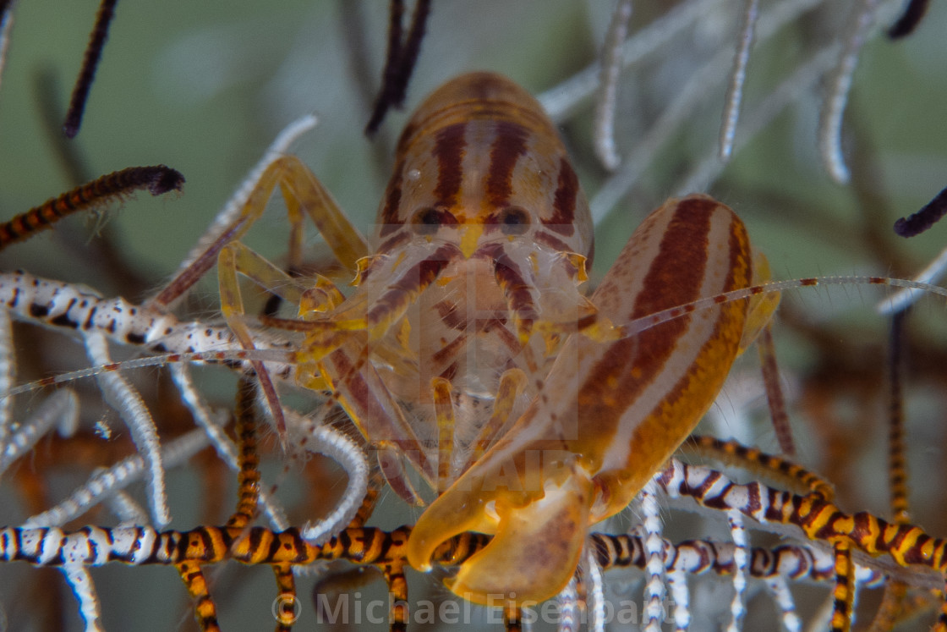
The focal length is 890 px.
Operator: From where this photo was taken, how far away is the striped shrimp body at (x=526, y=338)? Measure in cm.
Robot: ~2.2 centimeters
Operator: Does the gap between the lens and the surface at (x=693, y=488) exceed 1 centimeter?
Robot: yep
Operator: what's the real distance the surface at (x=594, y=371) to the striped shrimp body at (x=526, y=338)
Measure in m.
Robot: ~0.003 meters
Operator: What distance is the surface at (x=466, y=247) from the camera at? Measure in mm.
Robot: ~26 millimeters
